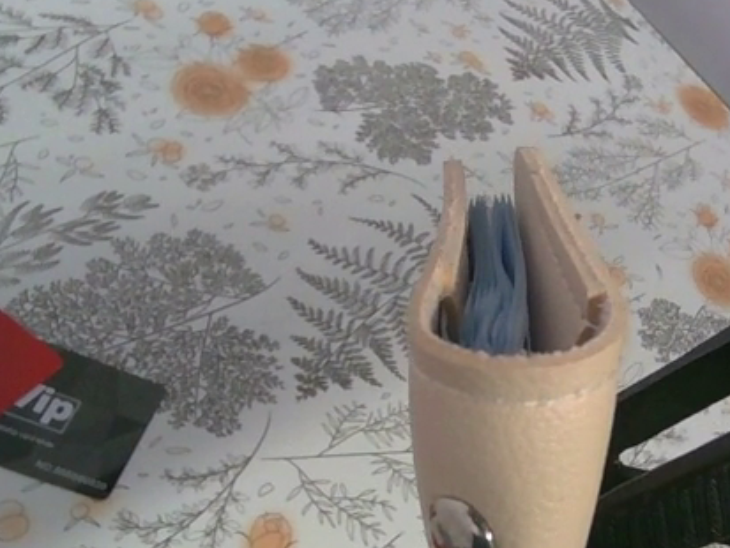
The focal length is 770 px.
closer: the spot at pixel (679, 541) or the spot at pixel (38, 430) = the spot at pixel (679, 541)
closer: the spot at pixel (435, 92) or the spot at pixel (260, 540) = the spot at pixel (260, 540)
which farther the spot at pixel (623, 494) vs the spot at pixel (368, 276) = the spot at pixel (368, 276)
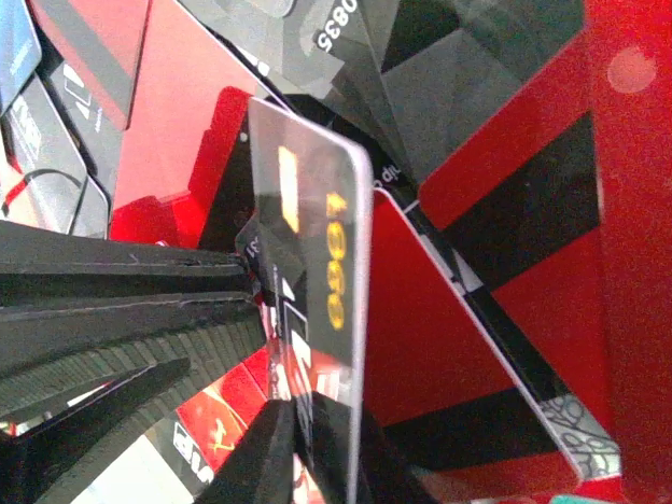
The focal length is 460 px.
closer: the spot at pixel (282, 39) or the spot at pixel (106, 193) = the spot at pixel (282, 39)
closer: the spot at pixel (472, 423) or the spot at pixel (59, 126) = the spot at pixel (472, 423)
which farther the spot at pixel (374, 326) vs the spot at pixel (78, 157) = the spot at pixel (78, 157)
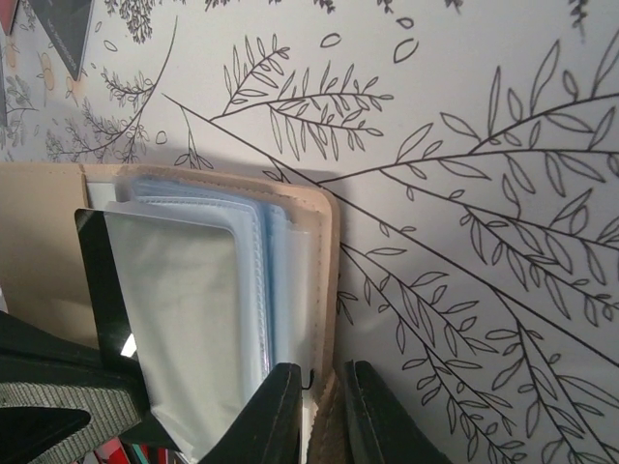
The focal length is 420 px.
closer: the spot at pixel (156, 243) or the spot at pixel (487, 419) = the spot at pixel (487, 419)
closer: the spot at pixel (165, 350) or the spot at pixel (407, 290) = the spot at pixel (407, 290)
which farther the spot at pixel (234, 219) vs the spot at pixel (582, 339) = the spot at pixel (234, 219)
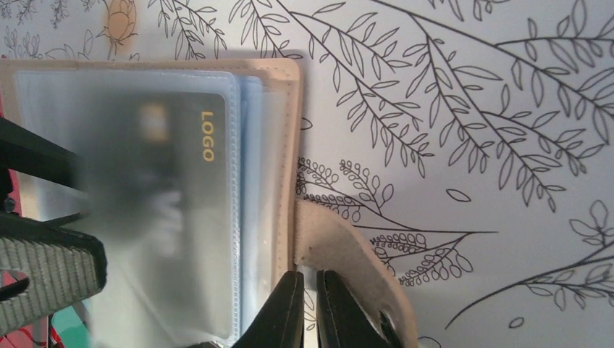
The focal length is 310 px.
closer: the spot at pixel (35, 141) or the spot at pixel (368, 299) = the spot at pixel (368, 299)
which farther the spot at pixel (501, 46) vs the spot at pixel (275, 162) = the spot at pixel (275, 162)
